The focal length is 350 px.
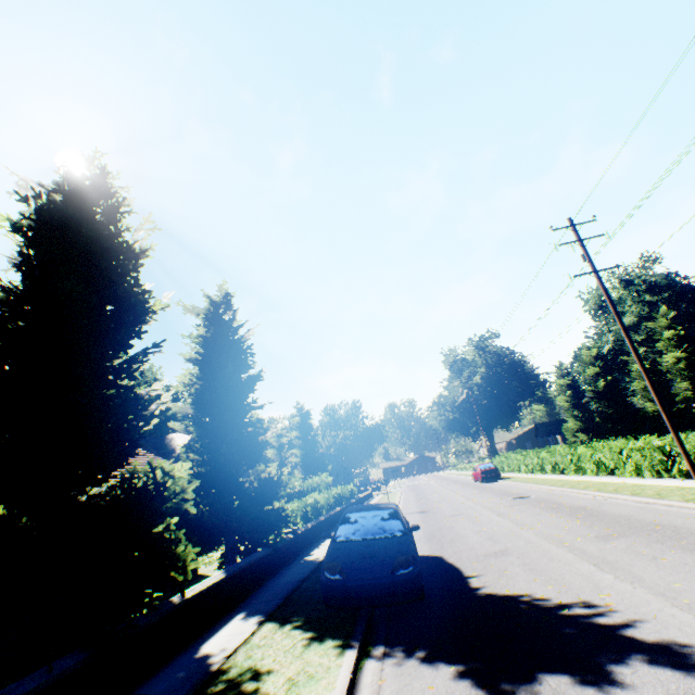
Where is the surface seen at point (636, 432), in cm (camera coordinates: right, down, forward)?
(3425, 1009, 4112)

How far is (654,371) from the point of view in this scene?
43.7m

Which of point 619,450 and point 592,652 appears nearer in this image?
point 592,652

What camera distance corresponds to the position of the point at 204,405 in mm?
12141

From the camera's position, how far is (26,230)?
285 inches

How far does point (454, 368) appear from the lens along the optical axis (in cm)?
6594

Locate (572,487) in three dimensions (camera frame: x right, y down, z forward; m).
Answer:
(11.48, 7.11, 17.70)

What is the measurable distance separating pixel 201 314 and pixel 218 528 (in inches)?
319

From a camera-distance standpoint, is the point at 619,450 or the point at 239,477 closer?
the point at 239,477

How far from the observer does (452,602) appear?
20.7 feet

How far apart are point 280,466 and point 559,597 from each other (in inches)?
2850

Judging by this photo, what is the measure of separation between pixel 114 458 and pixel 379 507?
5867mm

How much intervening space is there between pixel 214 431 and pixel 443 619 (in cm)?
903

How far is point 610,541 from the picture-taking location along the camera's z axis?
319 inches

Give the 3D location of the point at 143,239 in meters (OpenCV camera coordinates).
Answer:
(-5.05, -2.68, 8.62)

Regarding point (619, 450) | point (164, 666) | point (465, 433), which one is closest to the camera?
point (164, 666)

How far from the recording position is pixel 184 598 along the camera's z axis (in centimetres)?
665

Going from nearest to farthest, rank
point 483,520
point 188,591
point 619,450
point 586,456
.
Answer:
point 188,591, point 483,520, point 619,450, point 586,456

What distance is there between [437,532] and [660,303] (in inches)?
2556

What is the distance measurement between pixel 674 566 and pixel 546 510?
7.75 meters

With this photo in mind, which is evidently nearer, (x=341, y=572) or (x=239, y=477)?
(x=341, y=572)

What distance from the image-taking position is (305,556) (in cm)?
1236

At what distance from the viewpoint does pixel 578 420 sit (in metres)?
43.2
